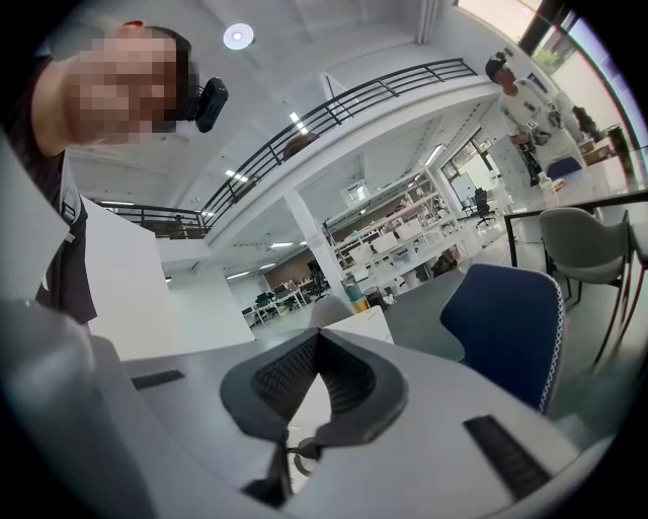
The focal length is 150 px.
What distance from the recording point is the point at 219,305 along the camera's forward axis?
3971mm

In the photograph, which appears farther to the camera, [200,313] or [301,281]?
[301,281]

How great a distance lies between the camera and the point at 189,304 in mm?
3240

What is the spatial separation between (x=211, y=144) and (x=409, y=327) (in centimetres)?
547.1

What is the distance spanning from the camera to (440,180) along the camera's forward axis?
16.885 feet

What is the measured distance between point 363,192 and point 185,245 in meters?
3.717

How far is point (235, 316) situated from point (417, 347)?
4920 millimetres

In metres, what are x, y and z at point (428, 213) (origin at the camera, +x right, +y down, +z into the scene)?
(1.634, -0.657, 2.045)

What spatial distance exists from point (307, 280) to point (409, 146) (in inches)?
240.87

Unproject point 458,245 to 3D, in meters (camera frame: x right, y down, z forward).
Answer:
(2.185, -0.163, 1.997)

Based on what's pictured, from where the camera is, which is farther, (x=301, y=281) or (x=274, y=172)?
(x=301, y=281)

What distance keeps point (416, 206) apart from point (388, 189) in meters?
0.497

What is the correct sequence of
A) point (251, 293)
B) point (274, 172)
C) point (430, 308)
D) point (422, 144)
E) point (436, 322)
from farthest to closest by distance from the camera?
point (251, 293), point (422, 144), point (274, 172), point (430, 308), point (436, 322)

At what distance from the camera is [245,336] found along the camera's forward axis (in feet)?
13.778

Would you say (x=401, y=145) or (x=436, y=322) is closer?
(x=436, y=322)

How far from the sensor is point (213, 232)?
295.8cm

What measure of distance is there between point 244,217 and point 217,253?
1.273 meters

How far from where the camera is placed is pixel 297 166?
91.53 inches

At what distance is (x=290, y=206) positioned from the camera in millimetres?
2463

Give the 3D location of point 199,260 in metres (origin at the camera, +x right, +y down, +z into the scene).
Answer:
(-2.823, 0.095, 2.954)

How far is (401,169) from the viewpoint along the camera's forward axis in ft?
13.479

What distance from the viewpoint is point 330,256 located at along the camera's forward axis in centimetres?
233.8

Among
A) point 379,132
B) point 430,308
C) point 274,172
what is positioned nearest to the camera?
point 430,308
